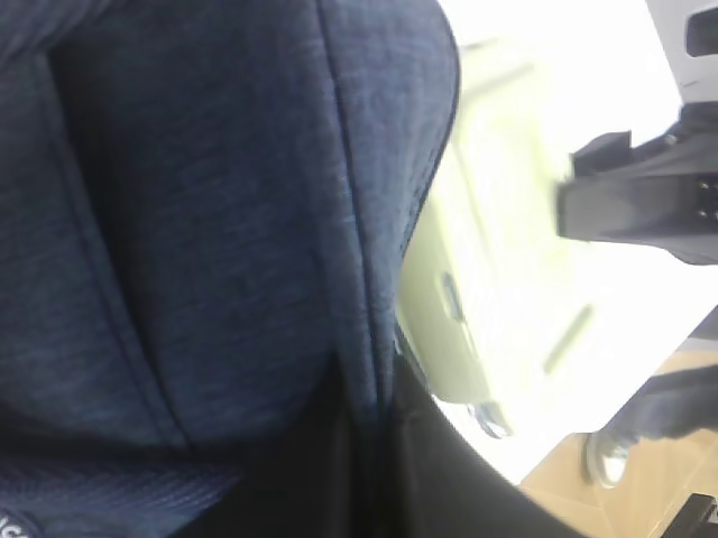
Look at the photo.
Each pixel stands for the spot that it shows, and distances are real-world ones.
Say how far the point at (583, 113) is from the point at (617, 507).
64.1 inches
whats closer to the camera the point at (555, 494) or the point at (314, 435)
The point at (314, 435)
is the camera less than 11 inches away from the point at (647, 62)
No
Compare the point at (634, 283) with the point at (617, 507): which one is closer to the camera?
The point at (634, 283)
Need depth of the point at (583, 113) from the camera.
22.8 inches
